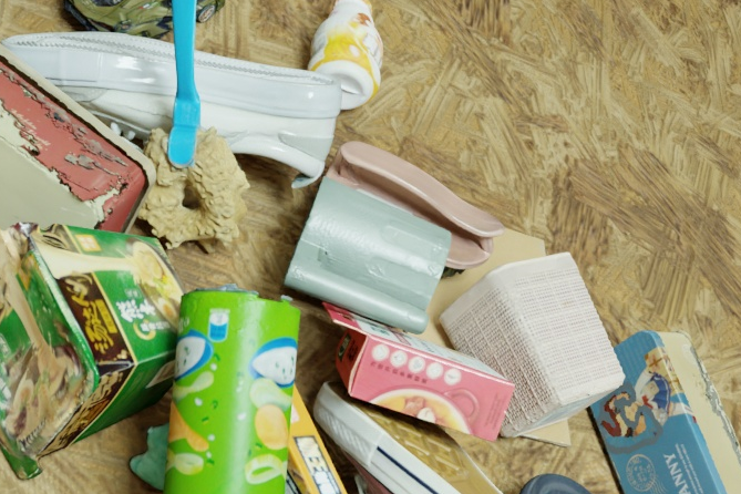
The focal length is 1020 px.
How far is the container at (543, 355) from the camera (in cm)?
77.9
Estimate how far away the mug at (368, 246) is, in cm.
72.8
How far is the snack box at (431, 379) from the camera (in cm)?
69.7
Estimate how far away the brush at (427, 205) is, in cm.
79.9
